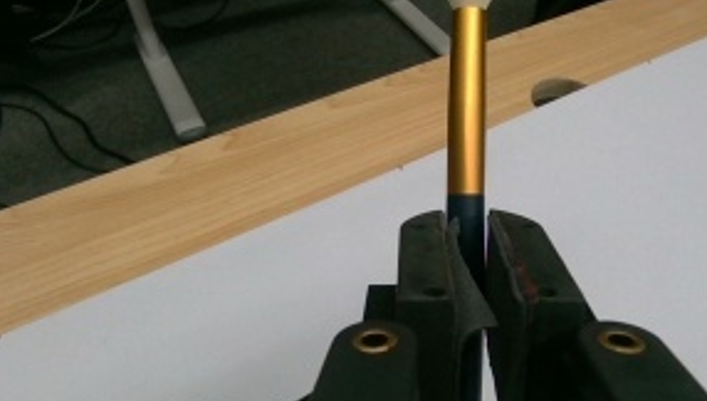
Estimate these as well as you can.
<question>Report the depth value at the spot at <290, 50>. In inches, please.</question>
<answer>about 64.1 in</answer>
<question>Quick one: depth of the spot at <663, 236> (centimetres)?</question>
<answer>about 26.1 cm</answer>
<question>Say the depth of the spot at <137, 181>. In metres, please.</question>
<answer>about 0.330 m</answer>
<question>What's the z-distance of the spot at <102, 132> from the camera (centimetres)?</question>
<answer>about 142.5 cm</answer>
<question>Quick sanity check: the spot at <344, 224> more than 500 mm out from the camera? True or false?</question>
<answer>false</answer>
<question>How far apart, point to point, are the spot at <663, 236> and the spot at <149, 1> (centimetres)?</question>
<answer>about 187.7 cm</answer>
